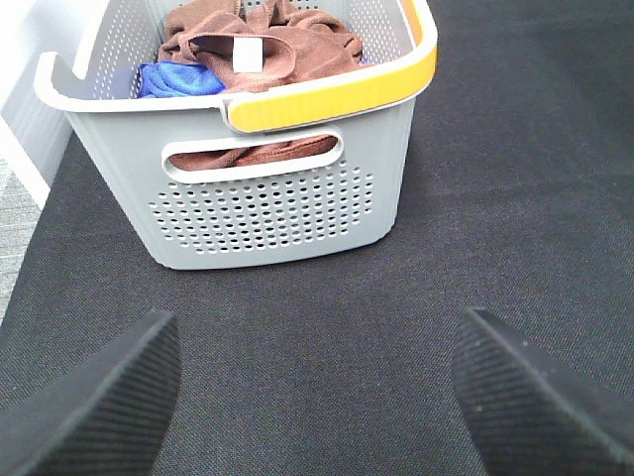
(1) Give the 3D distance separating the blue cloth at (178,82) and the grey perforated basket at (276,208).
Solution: 20.8 centimeters
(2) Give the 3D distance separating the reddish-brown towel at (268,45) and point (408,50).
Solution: 15.0 centimeters
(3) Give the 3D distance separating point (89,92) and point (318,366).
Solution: 27.8 centimeters
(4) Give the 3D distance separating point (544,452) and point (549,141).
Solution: 50.7 centimeters
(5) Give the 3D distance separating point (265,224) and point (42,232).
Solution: 24.3 centimeters
